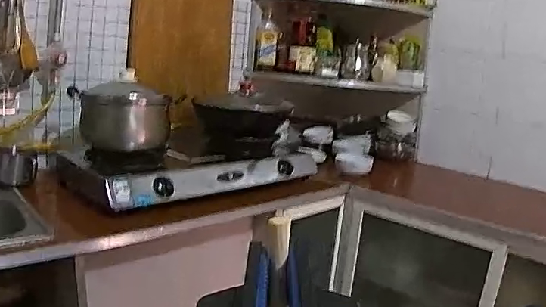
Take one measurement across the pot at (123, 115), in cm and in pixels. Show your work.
Physical size ~ 18.4 cm
Edges: (117, 81), (137, 151)
Size in pixels = sqrt((137 - 117)**2 + (151 - 81)**2) = 73 px
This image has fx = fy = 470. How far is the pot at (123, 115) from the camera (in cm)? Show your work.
Depth = focal length * physical size / size in pixels = 470 * 18.4 / 73 = 118.5 cm
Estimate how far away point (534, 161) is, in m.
1.609
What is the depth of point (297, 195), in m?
1.342
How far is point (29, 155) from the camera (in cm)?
118.4
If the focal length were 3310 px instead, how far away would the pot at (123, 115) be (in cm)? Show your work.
Depth = focal length * physical size / size in pixels = 3310 * 18.4 / 73 = 834.3 cm
